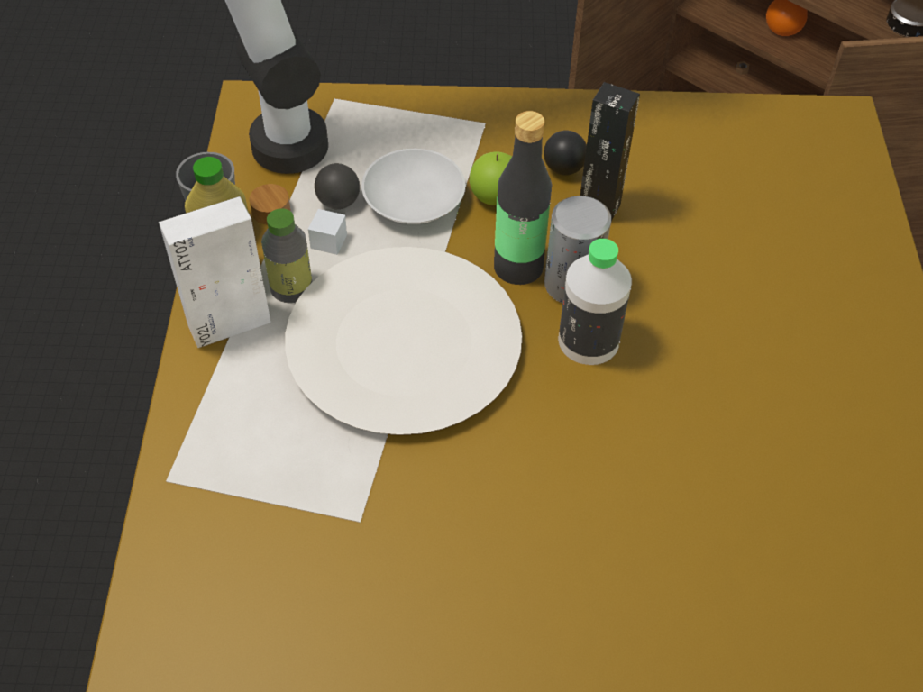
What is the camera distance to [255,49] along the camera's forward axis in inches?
52.74

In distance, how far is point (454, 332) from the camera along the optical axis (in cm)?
132.2

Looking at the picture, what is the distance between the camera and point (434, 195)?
1455 mm

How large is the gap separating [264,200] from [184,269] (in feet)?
0.789

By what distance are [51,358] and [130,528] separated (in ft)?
4.435

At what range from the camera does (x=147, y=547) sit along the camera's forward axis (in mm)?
1159

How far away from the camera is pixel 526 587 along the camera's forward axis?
3.734ft

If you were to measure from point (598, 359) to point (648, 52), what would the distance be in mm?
1336

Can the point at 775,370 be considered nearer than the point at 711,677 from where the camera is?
No

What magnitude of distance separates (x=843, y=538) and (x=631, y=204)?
0.500 meters

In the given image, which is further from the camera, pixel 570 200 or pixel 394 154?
pixel 394 154

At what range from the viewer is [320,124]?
4.873 ft

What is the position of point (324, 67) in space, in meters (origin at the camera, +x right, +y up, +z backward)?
(-0.356, 0.723, -2.985)

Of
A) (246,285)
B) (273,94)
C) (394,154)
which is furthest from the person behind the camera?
(394,154)

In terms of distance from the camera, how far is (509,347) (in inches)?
51.10

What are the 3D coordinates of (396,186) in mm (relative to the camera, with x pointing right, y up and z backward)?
(-83, 203, -1463)

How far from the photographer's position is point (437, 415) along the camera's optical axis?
124.2cm
